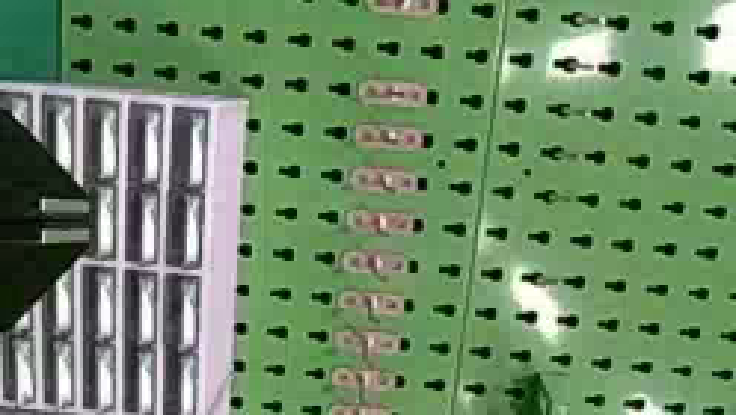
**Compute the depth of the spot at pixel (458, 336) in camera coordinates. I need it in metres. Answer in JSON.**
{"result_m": 0.781}

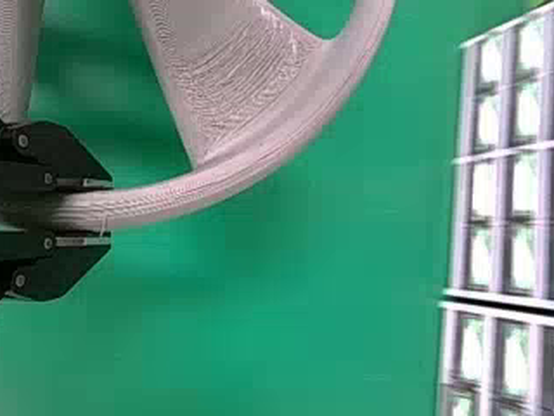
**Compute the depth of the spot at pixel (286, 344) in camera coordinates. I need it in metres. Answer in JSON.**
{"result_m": 0.327}

